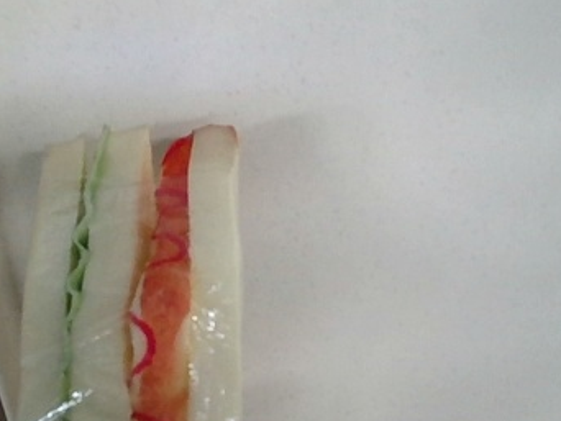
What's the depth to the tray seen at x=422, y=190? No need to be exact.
~8 inches.
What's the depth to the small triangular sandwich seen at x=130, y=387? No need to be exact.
~5 inches.
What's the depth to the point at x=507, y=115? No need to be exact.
~8 inches.
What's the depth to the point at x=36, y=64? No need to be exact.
~7 inches.
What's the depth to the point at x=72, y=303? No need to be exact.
~5 inches.
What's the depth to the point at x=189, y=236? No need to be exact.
~5 inches.
